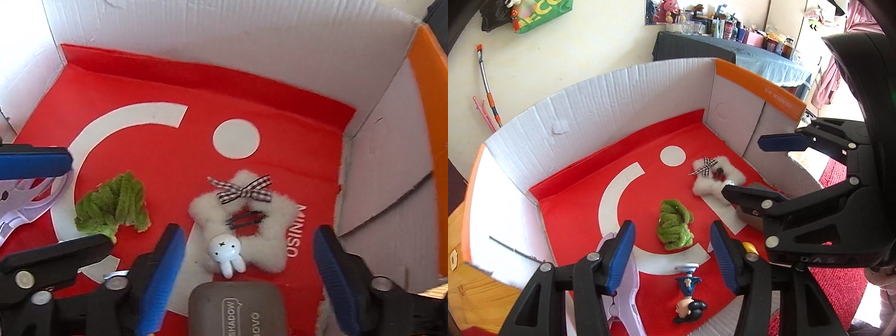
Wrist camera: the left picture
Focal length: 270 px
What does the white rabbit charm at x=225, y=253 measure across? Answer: About 1.5 cm.
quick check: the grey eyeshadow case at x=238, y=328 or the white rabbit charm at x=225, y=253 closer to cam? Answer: The grey eyeshadow case.
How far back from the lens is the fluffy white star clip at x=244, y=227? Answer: About 14.7 cm.
